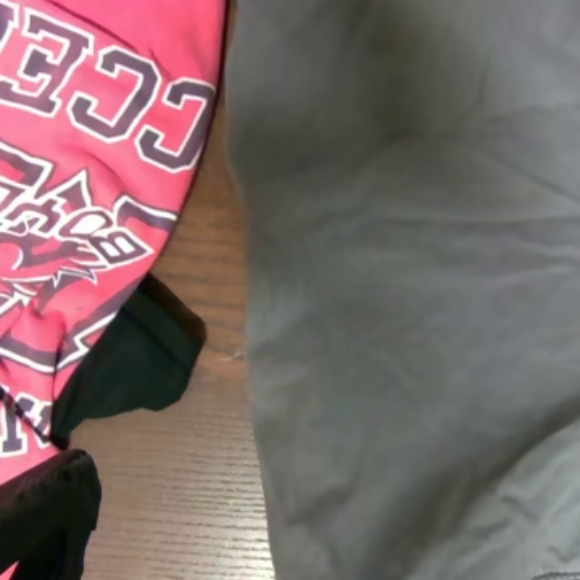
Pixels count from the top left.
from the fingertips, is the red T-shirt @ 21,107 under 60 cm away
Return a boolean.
True
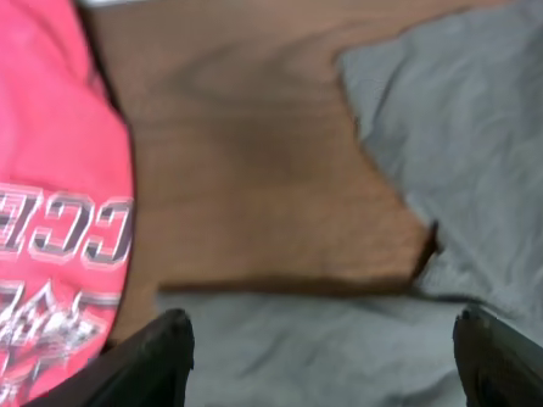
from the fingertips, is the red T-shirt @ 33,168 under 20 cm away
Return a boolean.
False
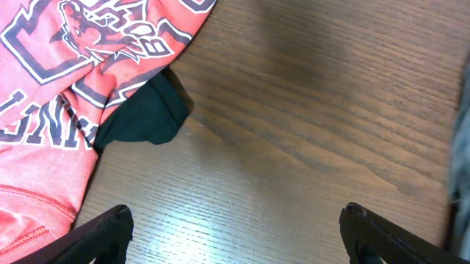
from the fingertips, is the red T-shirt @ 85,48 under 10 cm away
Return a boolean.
False
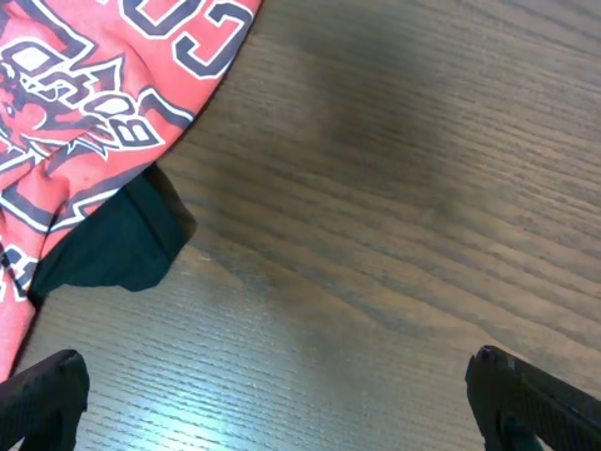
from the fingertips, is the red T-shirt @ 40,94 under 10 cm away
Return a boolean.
False
